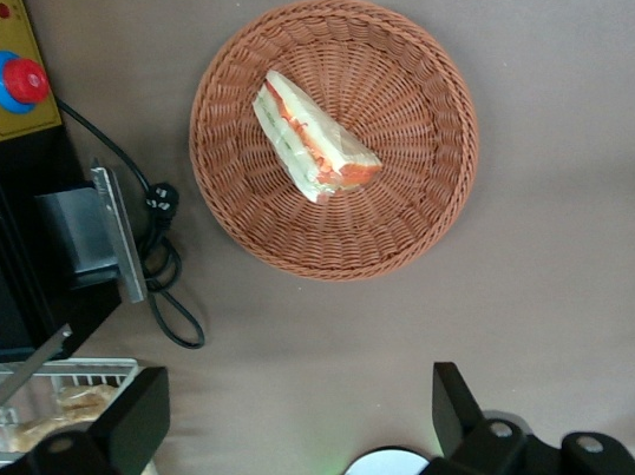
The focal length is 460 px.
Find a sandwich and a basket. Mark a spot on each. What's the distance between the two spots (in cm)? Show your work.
Sandwich: at (314, 139), depth ≈ 42.2 cm
Basket: at (424, 219), depth ≈ 50.5 cm
Gap in the image plane ≈ 13.6 cm
Depth gap = 50.5 - 42.2 = 8.3 cm
Straight-line distance = √(gap in the image plane² + depth gap²) = √(13.6² + 8.3²) = 15.9 cm
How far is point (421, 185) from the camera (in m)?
0.512
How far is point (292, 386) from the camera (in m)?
0.618
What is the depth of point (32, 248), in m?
0.420
